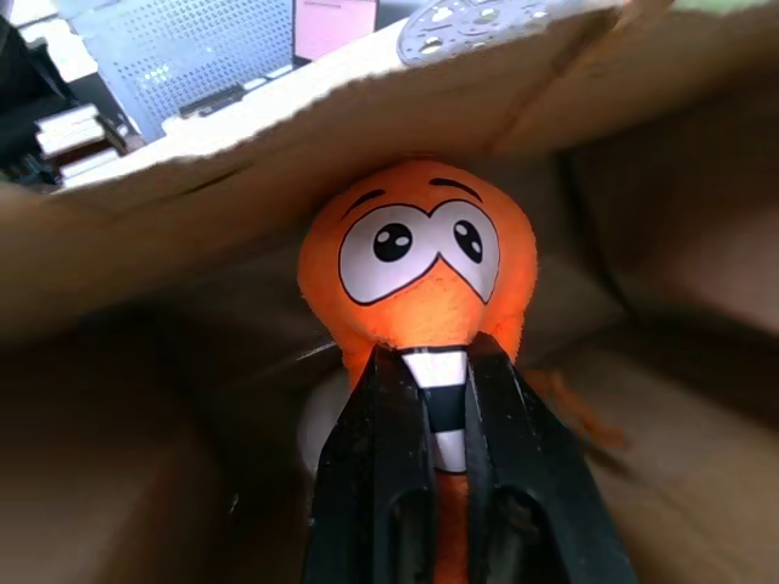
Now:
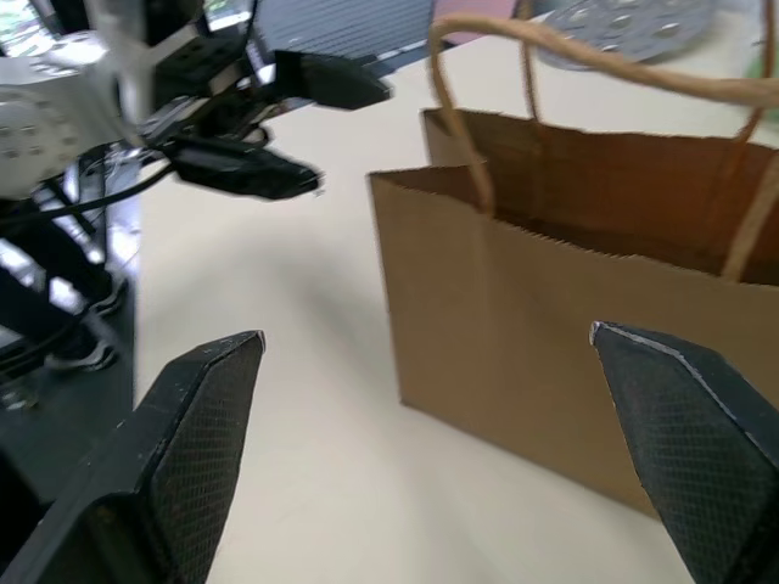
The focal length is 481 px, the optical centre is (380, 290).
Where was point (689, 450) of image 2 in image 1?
on the gripper
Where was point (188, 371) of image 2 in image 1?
on the gripper
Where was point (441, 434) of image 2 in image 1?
out of view
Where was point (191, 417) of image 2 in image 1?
on the gripper
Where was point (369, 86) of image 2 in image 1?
moved
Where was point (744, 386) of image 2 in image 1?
on the gripper
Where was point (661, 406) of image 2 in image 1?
on the gripper
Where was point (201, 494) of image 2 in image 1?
on the gripper
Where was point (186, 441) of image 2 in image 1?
on the gripper
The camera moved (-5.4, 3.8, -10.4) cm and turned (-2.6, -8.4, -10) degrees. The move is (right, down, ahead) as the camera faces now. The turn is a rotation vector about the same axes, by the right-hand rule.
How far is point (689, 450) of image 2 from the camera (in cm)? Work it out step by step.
In image 1: it moves with the camera, so can't triangulate
Depth by eye ≈ 7.1 cm
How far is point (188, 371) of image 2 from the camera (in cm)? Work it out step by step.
In image 1: it moves with the camera, so can't triangulate
Depth by eye ≈ 7.4 cm
